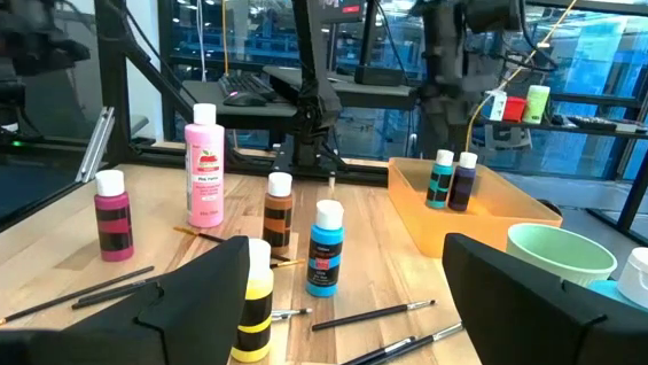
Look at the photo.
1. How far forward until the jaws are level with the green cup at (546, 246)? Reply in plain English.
In the pointing direction, the distance still to close between the jaws and the green cup at (546, 246) is 21.3 centimeters.
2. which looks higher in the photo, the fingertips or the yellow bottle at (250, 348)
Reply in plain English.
In the photo, the fingertips appear higher than the yellow bottle at (250, 348).
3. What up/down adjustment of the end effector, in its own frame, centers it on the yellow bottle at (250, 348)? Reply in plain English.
In the end effector's frame, the vertical correction needed to align with the yellow bottle at (250, 348) is 17.3 centimeters down.
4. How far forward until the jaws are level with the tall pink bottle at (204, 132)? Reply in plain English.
In the pointing direction, the distance still to close between the jaws and the tall pink bottle at (204, 132) is 36.1 centimeters.
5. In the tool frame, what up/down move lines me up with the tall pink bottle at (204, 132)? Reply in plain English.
In the gripper's frame, the vertical correction needed to align with the tall pink bottle at (204, 132) is 4.9 centimeters down.
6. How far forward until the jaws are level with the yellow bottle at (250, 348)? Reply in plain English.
In the pointing direction, the distance still to close between the jaws and the yellow bottle at (250, 348) is 13.6 centimeters.
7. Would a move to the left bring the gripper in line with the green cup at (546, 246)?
no
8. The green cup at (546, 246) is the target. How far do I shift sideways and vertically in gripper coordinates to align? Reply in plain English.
Aligning the claw with the green cup at (546, 246) in the gripper's frame takes 20.7 centimeters to the right and 12.4 centimeters down.
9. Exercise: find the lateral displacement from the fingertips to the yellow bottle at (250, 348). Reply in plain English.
Compared with the fingertips, the yellow bottle at (250, 348) sits off to the side by 6.5 centimeters to the left.
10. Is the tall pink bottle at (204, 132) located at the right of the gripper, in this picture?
no
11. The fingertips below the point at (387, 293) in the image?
No.
